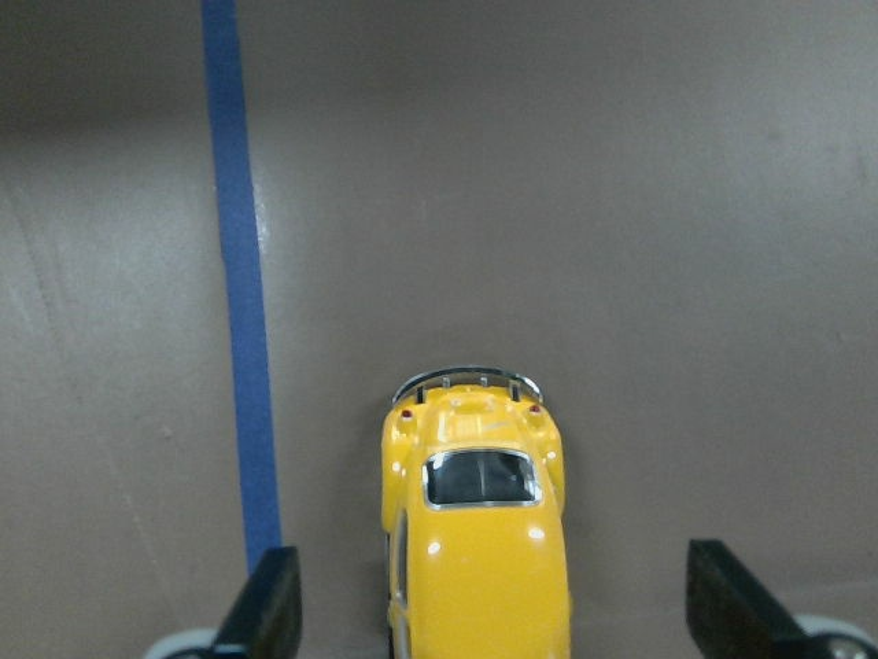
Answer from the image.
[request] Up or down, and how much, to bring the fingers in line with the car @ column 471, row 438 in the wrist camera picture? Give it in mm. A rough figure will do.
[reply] 33 up
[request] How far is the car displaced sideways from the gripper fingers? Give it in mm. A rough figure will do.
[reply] 5 to the left
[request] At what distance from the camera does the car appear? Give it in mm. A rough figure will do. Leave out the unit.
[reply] 155
